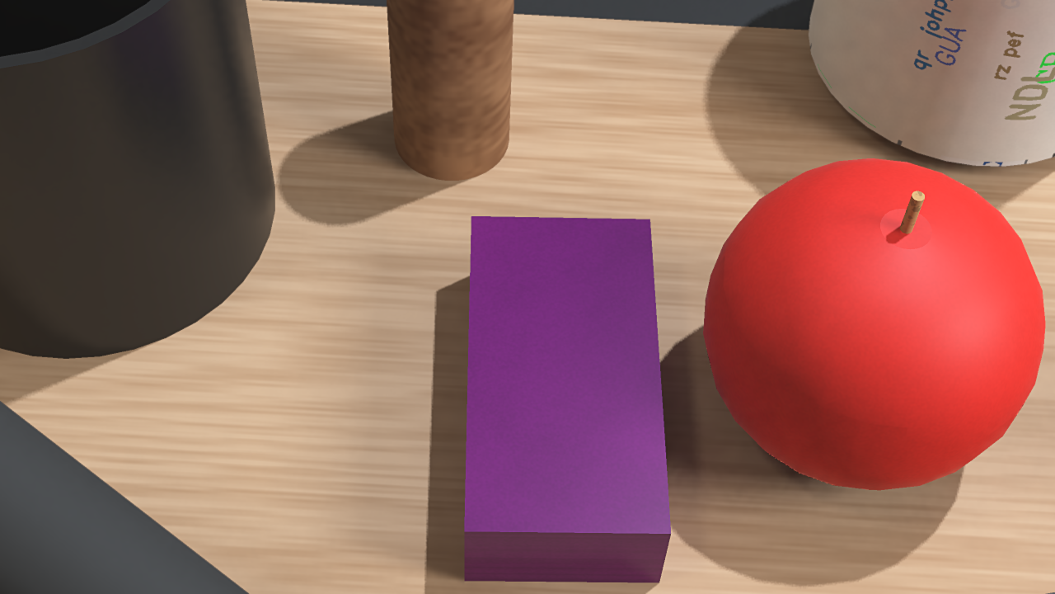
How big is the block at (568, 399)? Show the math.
True span: about 8.5 cm
Opposite edges: (566, 582), (570, 218)
Span in the image = sqrt((570 - 566)^2 + (582 - 218)^2) = 364 px
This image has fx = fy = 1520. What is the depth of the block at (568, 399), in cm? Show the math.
Depth = focal length * true span / span in the image = 1520 * 8.5 / 364 = 35.5 cm
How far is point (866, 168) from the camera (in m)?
0.318
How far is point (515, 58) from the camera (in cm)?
41.8
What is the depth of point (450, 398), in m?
0.353
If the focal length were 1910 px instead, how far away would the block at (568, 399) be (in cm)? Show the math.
Depth = focal length * true span / span in the image = 1910 * 8.5 / 364 = 44.6 cm
